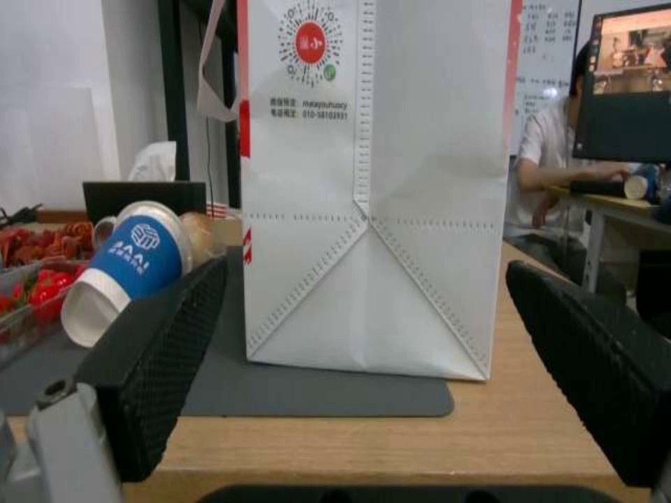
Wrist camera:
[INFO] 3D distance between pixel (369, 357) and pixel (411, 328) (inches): 1.5
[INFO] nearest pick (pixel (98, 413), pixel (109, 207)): pixel (98, 413)
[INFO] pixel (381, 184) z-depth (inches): 9.8
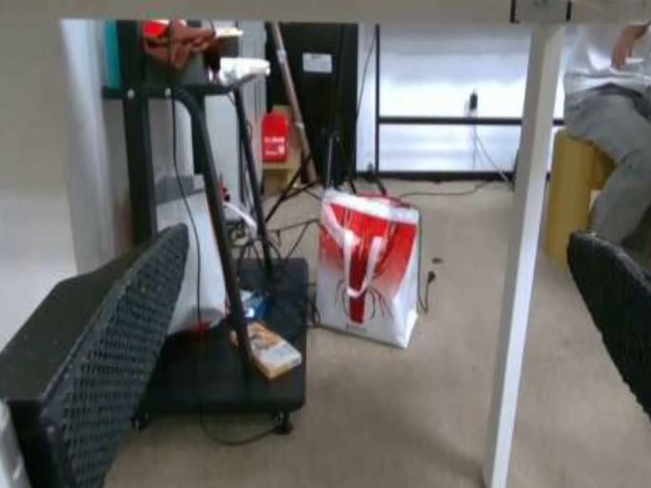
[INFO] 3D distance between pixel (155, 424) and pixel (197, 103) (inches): 21.9
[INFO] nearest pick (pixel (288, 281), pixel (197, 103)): pixel (197, 103)
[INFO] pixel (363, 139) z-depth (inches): 113.7
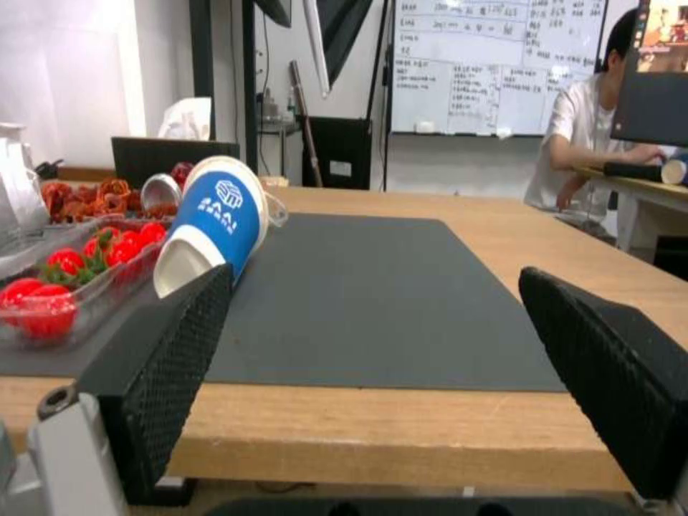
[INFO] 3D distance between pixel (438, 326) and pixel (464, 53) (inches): 98.4
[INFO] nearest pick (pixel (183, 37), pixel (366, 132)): pixel (183, 37)
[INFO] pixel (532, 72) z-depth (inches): 96.0
